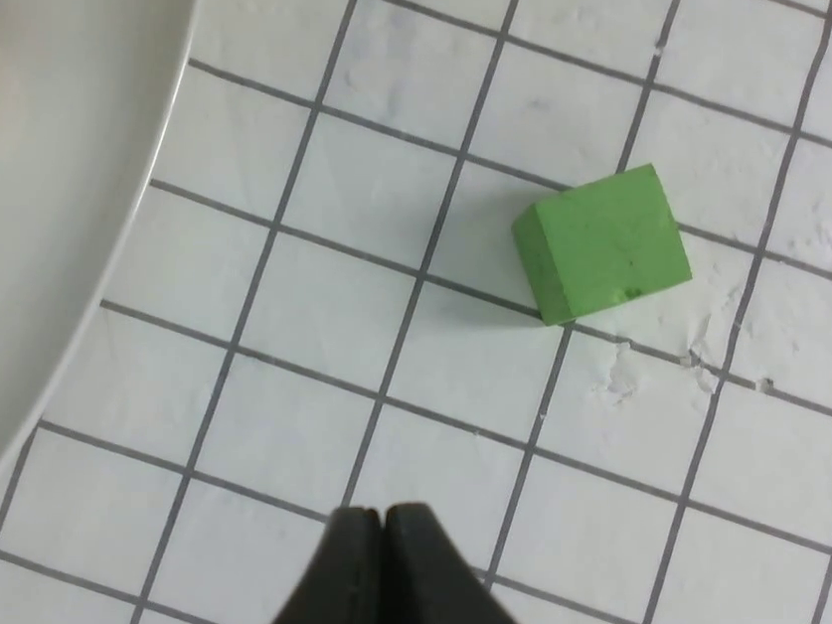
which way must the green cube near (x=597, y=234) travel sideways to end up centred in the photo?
Left
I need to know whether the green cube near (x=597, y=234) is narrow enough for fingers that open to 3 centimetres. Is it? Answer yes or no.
No
